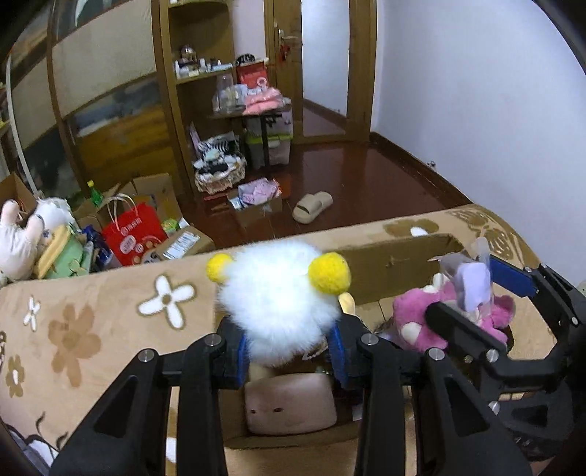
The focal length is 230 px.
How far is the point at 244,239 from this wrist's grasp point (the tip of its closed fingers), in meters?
0.87

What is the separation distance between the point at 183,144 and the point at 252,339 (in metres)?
1.17

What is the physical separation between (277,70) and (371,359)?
1.76m

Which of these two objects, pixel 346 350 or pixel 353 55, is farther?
pixel 353 55

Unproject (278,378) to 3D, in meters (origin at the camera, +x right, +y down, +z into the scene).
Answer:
(-0.009, 0.108, 0.151)

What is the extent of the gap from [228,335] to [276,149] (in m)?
1.42

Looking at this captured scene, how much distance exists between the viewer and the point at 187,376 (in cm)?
5.6

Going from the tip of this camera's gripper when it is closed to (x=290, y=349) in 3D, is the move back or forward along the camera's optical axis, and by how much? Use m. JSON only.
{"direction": "back", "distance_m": 0.053}

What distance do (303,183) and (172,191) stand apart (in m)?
0.75

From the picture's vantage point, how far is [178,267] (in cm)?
31.7

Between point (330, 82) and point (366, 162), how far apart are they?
73.8 cm

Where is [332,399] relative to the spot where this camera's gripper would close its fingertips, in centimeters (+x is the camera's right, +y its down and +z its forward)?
(3.2, 8.9, 1.0)

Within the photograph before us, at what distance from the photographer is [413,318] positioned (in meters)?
0.16

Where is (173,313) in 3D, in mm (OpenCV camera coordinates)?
(-157, 100, 262)

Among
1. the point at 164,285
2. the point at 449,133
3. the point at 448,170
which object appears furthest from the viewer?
the point at 448,170

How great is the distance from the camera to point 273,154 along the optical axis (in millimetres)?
1384

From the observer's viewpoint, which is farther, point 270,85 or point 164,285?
point 270,85

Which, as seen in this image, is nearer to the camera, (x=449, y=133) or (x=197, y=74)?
(x=197, y=74)

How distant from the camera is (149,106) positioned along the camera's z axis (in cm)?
83.7

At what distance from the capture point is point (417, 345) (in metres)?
0.14

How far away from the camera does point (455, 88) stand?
0.85m

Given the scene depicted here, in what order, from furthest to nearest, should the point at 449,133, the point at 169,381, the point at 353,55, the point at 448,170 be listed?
the point at 353,55, the point at 448,170, the point at 449,133, the point at 169,381

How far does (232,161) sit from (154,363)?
1.16 m

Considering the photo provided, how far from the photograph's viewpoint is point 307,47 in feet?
4.10

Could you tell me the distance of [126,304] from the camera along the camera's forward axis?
0.877 ft

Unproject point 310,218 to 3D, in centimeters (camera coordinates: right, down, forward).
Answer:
(9.0, -9.4, 103.3)

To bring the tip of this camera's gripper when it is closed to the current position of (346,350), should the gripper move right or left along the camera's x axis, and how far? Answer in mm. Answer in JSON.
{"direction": "right", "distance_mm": 21}
